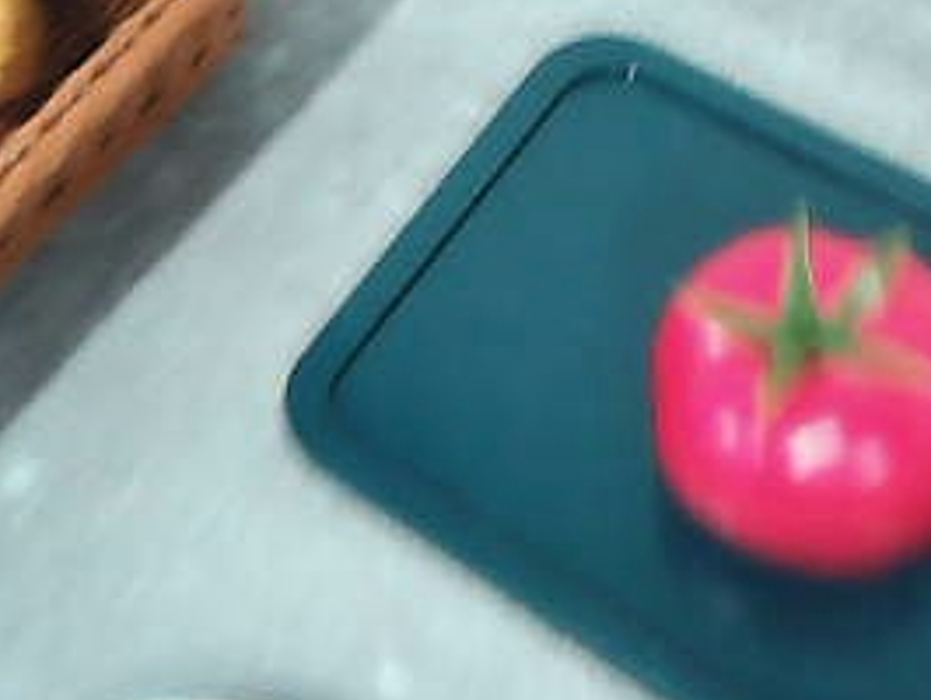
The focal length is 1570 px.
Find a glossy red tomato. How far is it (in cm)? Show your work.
Pixel: (827, 390)
Opposite edges: (827, 232), (827, 572)
Span in pixels = 572 - 232 = 340 px
Physical span ≈ 7.9 cm
Distance from the camera = focal length × physical span / span in pixels = 1570 × 7.9 / 340 = 36.5 cm
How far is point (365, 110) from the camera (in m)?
0.480
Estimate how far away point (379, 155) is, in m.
0.473
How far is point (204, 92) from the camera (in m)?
0.491
